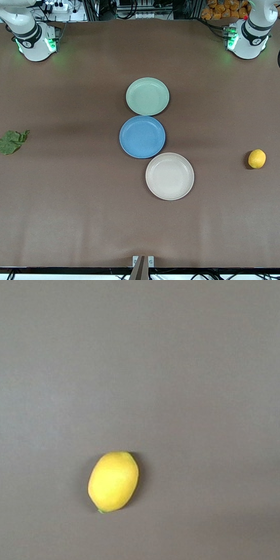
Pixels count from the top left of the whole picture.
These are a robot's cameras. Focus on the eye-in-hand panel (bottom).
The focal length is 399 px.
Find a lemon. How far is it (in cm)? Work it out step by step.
Position in the image: (112, 482)
Endpoints: (113, 451), (113, 511)
Span in pixels = 511 − 451 = 60 px
Real span ≈ 8.1 cm
Distance from the camera = focal length × real span / span in pixels = 399 × 8.1 / 60 = 53.9 cm
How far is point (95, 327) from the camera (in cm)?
56.0
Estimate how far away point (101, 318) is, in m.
0.559
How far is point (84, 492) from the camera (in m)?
0.585
